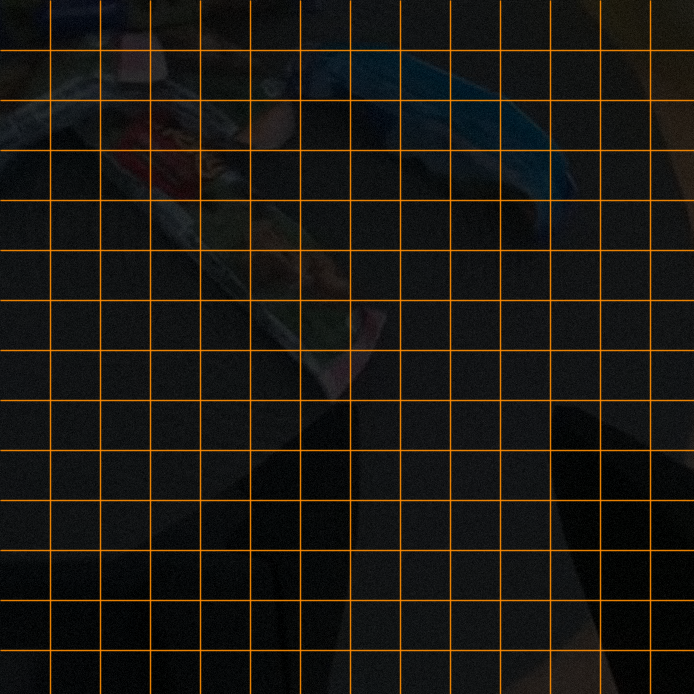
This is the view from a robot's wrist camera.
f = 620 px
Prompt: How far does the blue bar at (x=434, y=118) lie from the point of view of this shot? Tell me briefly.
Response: The depth of the blue bar at (x=434, y=118) is 23.7 centimetres.

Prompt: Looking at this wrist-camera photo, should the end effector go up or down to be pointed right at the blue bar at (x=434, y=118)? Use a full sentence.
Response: In the camera picture, the jaws need to travel toward the blue bar at (x=434, y=118) by going up.

